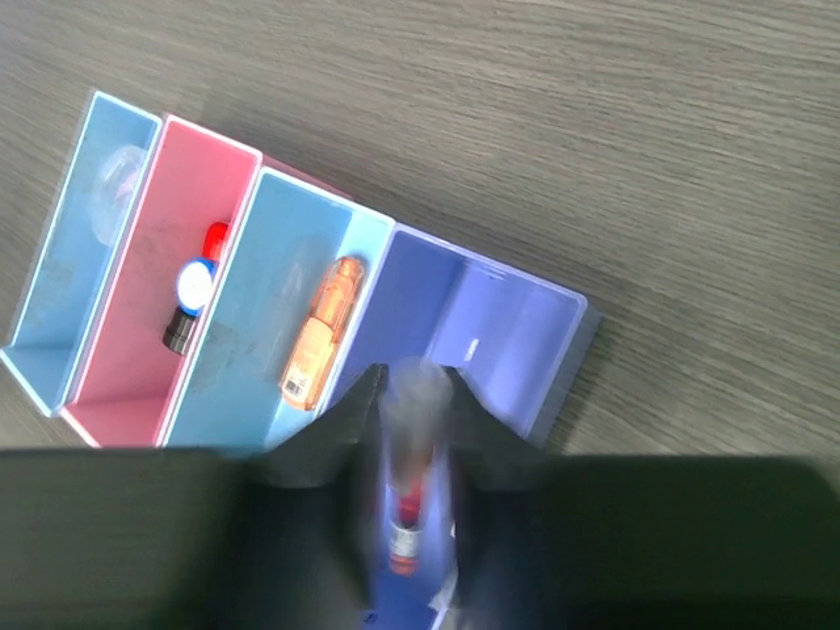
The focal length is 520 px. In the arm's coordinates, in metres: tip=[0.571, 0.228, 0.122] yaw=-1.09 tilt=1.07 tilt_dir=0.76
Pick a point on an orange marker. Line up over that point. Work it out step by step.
Orange marker: pixel (316, 347)
Spot straight below the gripper: (507, 379)
Error right in the picture ≈ -0.098 m
Error up in the picture ≈ 0.016 m
Picture right, in the arm's axes = (cos(yaw), sin(yaw)) = (cos(-1.09), sin(-1.09)) = (0.462, -0.887)
Picture up, in the arm's axes = (-sin(yaw), cos(yaw)) = (0.887, 0.462)
Move = error right * picture right + error up * picture up = -0.098 * (0.462, -0.887) + 0.016 * (0.887, 0.462) = (-0.031, 0.094) m
Target = tip + move = (0.571, 0.228) + (-0.031, 0.094) = (0.540, 0.322) m
Distance to move = sqrt((-0.031)^2 + 0.094^2) = 0.099 m
Lined up before moving (within 0.02 m)? 0.099 >= 0.02, so no
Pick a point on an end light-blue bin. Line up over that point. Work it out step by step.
End light-blue bin: pixel (59, 307)
Spot straight below the gripper: (507, 379)
Error right in the picture ≈ -0.270 m
Error up in the picture ≈ 0.040 m
Picture right, in the arm's axes = (cos(yaw), sin(yaw)) = (cos(-1.09), sin(-1.09)) = (0.462, -0.887)
Picture up, in the arm's axes = (-sin(yaw), cos(yaw)) = (0.887, 0.462)
Move = error right * picture right + error up * picture up = -0.270 * (0.462, -0.887) + 0.040 * (0.887, 0.462) = (-0.089, 0.258) m
Target = tip + move = (0.571, 0.228) + (-0.089, 0.258) = (0.482, 0.486) m
Distance to move = sqrt((-0.089)^2 + 0.258^2) = 0.273 m
Lined up before moving (within 0.02 m)? 0.273 >= 0.02, so no
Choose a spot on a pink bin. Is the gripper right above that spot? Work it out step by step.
Pink bin: pixel (202, 173)
Spot straight below the gripper: (507, 379)
Error right in the picture ≈ -0.154 m
Error up in the picture ≈ 0.107 m
Picture right, in the arm's axes = (cos(yaw), sin(yaw)) = (cos(-1.09), sin(-1.09)) = (0.462, -0.887)
Picture up, in the arm's axes = (-sin(yaw), cos(yaw)) = (0.887, 0.462)
Move = error right * picture right + error up * picture up = -0.154 * (0.462, -0.887) + 0.107 * (0.887, 0.462) = (0.024, 0.186) m
Target = tip + move = (0.571, 0.228) + (0.024, 0.186) = (0.595, 0.414) m
Distance to move = sqrt(0.024^2 + 0.186^2) = 0.188 m
Lined up (within 0.02 m)? 0.188 >= 0.02, so no
